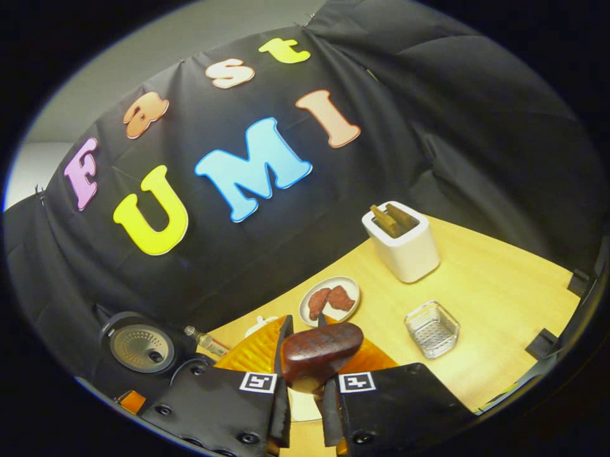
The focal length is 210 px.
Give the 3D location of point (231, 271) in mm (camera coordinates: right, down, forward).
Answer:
(-289, 190, 754)

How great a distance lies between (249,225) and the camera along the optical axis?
0.740m

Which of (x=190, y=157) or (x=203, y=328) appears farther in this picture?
(x=203, y=328)

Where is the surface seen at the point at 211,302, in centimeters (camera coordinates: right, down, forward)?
(-39.8, 35.5, 75.5)

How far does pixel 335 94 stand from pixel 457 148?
624 mm

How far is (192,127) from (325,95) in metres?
0.587

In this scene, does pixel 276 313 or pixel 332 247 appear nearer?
pixel 276 313

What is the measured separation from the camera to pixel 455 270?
1.361 ft

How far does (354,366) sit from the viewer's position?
7.5cm

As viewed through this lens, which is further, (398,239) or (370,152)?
(370,152)

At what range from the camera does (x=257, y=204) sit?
732 mm

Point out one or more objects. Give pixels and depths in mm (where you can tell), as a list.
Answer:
- small bottle [206,339]: 489 mm
- white chopstick holder [402,244]: 419 mm
- cooker lid [142,348]
- small clear basket [433,329]

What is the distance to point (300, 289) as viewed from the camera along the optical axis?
73.7 centimetres

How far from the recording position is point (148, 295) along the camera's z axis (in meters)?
0.662

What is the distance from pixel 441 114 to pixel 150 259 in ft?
4.595

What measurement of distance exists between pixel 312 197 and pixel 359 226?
25.7cm

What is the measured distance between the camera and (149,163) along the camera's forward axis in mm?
577

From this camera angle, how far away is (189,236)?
68.2cm
